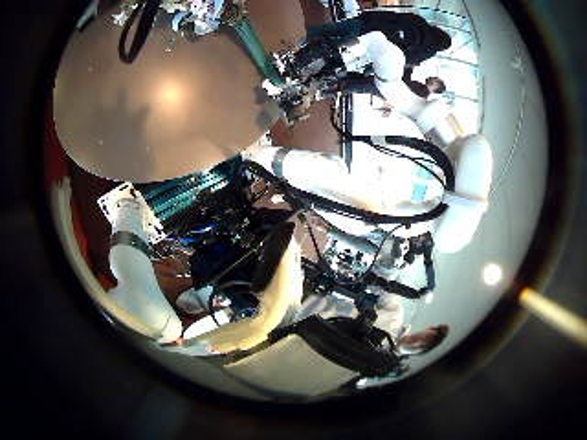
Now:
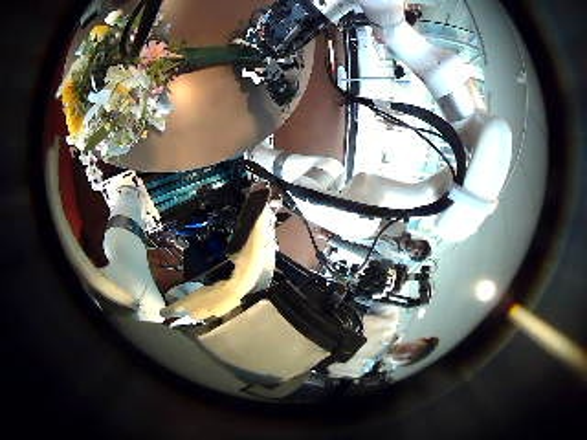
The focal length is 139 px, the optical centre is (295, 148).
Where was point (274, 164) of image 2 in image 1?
[273, 161]
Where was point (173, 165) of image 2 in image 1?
[173, 173]
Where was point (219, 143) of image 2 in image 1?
[216, 145]
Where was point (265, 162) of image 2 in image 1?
[264, 160]
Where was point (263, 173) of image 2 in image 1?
[264, 173]
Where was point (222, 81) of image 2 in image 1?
[215, 80]
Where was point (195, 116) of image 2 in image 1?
[188, 119]
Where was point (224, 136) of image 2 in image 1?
[221, 137]
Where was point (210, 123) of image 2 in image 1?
[204, 125]
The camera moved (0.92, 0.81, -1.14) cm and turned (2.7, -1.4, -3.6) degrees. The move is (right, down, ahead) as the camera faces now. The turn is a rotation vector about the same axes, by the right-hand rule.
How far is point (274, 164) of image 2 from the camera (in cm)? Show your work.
In image 1: (273, 161)
Lens distortion: small
Corrected for the turn = (273, 161) rotated by (-2.7, 1.4, 3.6) degrees = (275, 166)
Shift in y = 166 - 164 = 2 px, too small to triangulate
Depth by eye ~ 41.1 cm
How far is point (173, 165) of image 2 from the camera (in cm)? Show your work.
In image 1: (173, 173)
Lens distortion: too large to triangulate
Depth by eye ~ 24.1 cm
